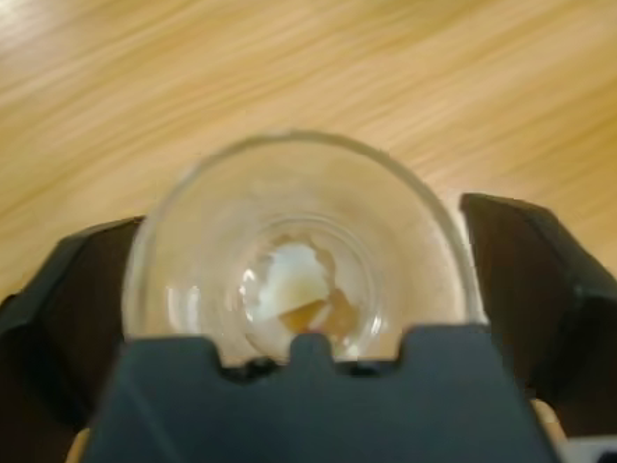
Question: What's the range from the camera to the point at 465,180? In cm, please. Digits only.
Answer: 17.2

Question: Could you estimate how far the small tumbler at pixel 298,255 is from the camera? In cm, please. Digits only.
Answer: 16.6

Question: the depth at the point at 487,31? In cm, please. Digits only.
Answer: 18.1

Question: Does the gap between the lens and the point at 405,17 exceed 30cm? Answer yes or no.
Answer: no

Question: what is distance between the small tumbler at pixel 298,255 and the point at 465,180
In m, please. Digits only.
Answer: 0.075

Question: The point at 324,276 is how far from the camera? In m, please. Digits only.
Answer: 0.165

